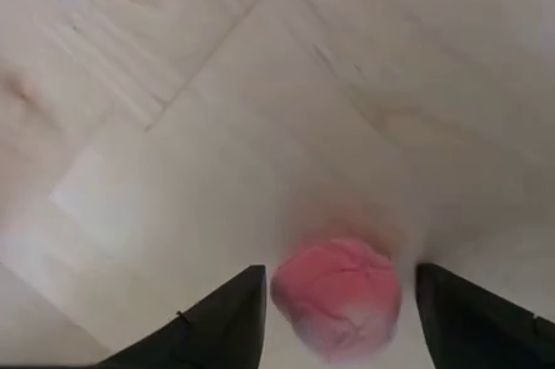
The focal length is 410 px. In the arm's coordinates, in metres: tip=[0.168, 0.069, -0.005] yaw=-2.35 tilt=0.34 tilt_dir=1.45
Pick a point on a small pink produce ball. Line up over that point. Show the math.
Small pink produce ball: pixel (334, 283)
Spot straight below the gripper: (341, 280)
Offset right in the image ≈ 0.000 m
Offset up in the image ≈ 0.007 m
Image right, in the arm's axes = (cos(yaw), sin(yaw)) = (cos(-2.35), sin(-2.35)) = (-0.703, -0.711)
Image up, in the arm's axes = (-sin(yaw), cos(yaw)) = (0.711, -0.703)
Move = offset right × image right + offset up × image up = 0.000 × (-0.703, -0.711) + 0.007 × (0.711, -0.703) = (0.005, -0.005) m
Goal = tip + move = (0.168, 0.069) + (0.005, -0.005) = (0.173, 0.064) m
Distance to move = √(0.005² + (-0.005)²) = 0.007 m
Lined up before moving (within 0.02 m)? 0.007 < 0.02, so yes
